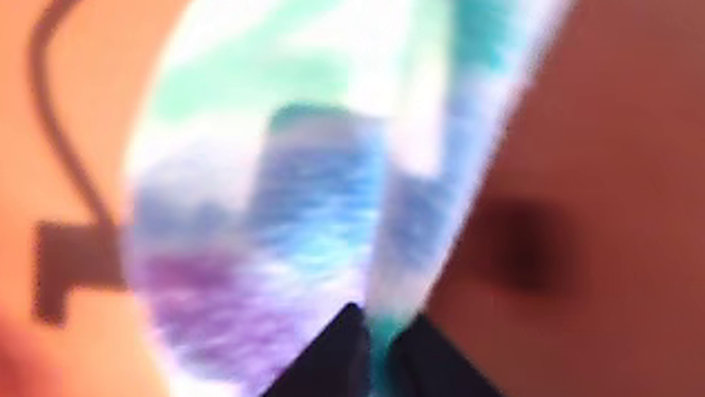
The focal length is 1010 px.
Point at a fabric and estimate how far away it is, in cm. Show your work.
Pixel: (360, 39)
Opposite edges: (181, 22), (506, 117)
Span in pixels = sqrt((506 - 181)**2 + (117 - 22)**2) = 339 px
True span ~ 5.8 cm
Distance from the camera = focal length * true span / span in pixels = 1010 * 5.8 / 339 = 17.3 cm
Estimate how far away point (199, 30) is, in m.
0.175
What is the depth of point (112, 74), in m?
0.180
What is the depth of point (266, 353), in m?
0.171
